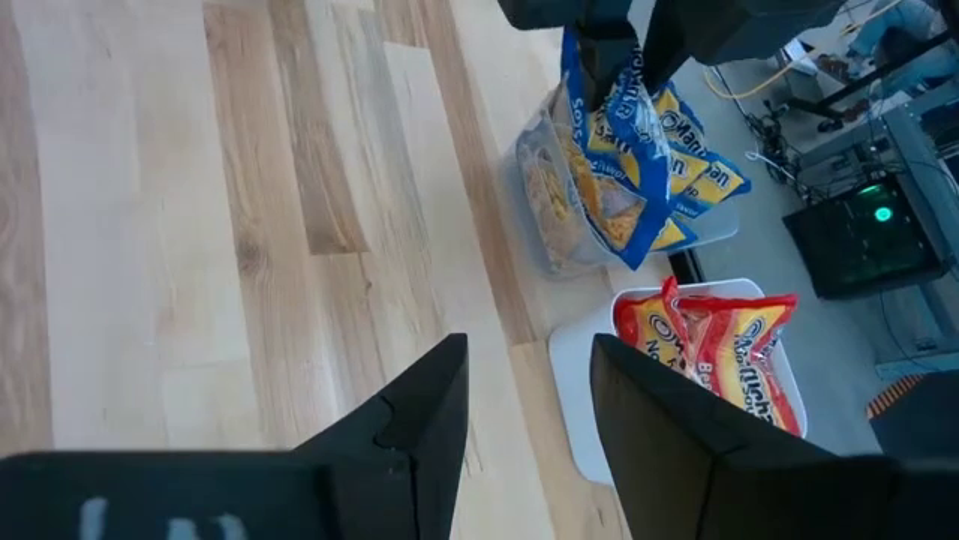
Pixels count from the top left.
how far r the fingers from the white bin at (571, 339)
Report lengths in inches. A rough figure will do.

Roughly 10 in

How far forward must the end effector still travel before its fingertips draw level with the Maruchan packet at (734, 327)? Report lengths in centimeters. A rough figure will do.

Roughly 23 cm

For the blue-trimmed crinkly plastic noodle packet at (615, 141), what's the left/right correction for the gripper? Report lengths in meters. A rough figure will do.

0.07 m right

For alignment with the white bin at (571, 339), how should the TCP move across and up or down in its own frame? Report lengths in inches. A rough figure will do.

2 in right / 5 in down

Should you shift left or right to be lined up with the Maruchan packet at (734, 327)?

Right

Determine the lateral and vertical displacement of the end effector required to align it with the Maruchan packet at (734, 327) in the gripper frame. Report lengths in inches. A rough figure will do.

7 in right / 4 in down

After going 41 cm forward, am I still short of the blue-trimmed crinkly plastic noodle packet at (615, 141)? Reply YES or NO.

NO

